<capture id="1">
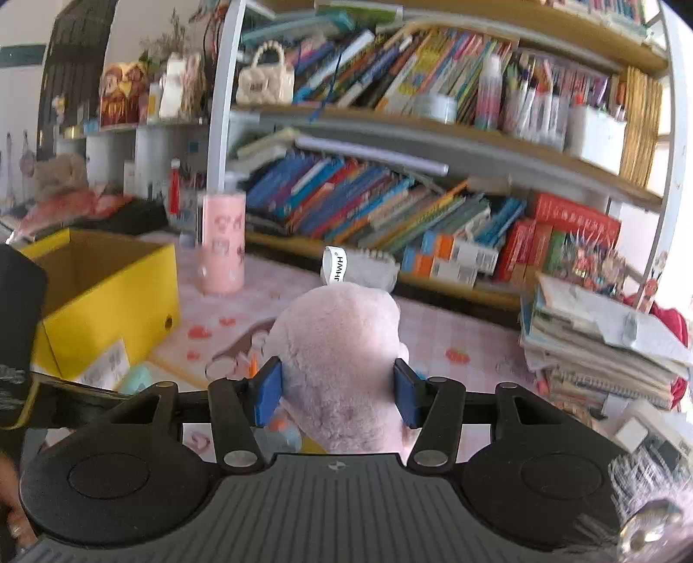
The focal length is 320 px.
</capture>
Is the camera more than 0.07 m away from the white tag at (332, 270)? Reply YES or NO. YES
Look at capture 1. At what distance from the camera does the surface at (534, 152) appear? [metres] 0.432 m
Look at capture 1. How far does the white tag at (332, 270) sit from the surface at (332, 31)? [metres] 0.626 m
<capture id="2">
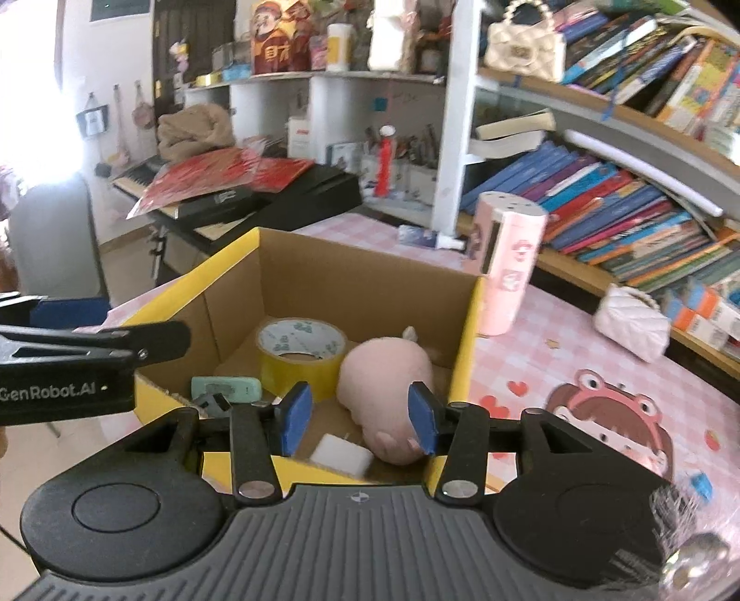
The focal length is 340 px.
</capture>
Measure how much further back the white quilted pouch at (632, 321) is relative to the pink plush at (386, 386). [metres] 0.118 m
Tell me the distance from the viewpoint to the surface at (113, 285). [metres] 1.681 m
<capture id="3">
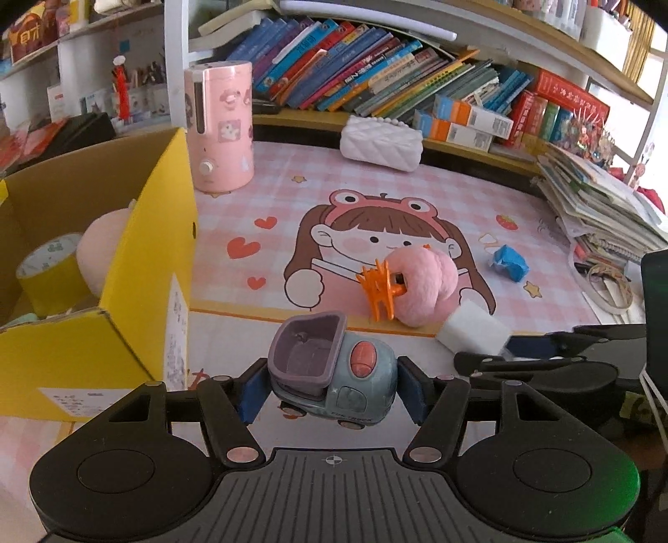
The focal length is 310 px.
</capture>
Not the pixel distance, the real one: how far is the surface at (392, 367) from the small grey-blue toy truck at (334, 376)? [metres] 0.024 m
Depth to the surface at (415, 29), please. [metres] 0.387 m
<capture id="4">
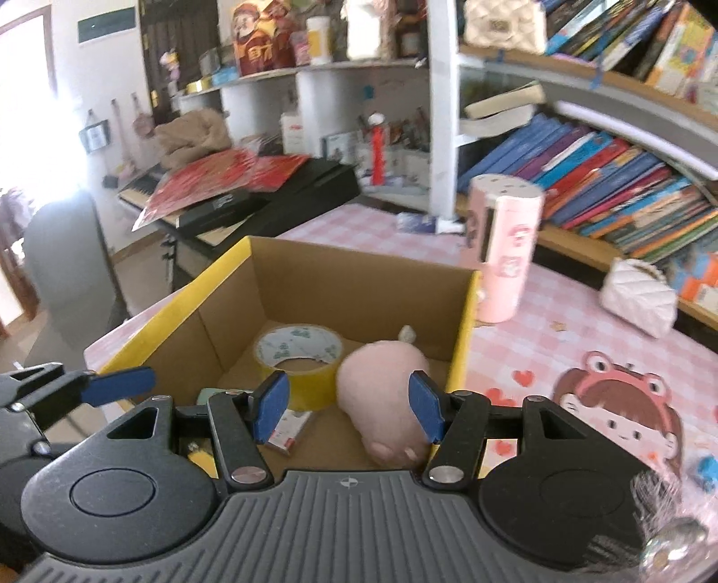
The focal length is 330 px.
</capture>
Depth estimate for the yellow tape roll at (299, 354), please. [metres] 0.325 m
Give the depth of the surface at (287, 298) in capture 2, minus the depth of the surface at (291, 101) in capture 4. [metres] -0.650 m
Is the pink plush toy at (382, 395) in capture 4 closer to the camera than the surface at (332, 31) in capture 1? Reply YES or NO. YES
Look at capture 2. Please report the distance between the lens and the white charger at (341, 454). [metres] 0.245 m
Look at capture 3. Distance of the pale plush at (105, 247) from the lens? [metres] 0.179 m
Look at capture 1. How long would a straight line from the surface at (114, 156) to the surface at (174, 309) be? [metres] 1.126 m
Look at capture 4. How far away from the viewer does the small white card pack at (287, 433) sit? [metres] 0.267 m
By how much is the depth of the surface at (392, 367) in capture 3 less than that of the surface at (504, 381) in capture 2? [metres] 0.224 m
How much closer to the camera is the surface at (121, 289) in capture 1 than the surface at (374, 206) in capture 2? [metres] 0.463 m
